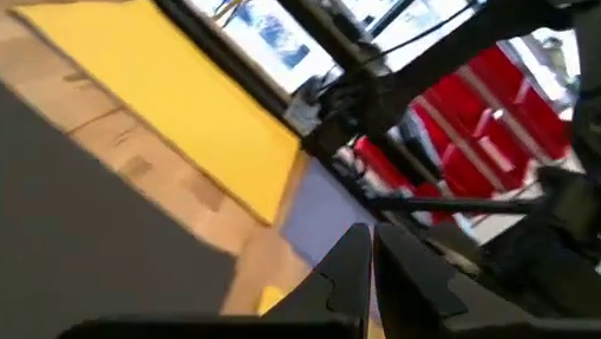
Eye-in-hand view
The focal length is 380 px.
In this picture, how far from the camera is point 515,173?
Approximately 259.8 centimetres.
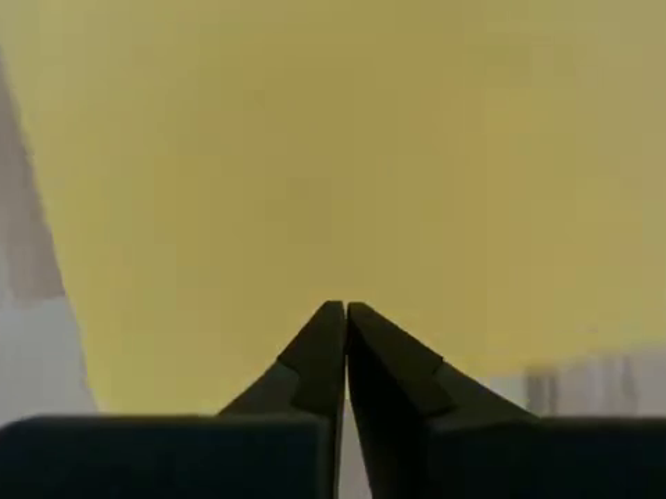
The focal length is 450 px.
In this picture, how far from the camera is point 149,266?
Approximately 18.4 centimetres.
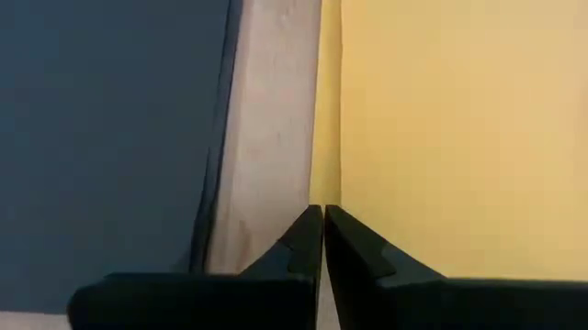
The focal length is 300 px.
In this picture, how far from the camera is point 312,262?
Approximately 6.3 centimetres.
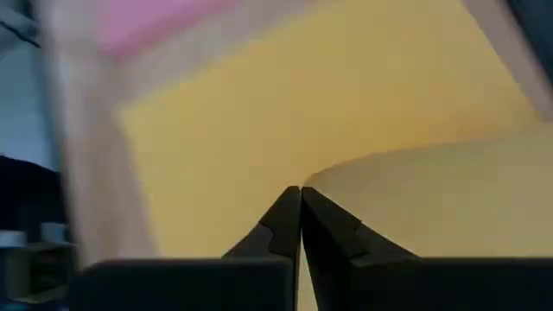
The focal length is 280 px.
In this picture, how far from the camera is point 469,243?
Approximately 18.1 centimetres.
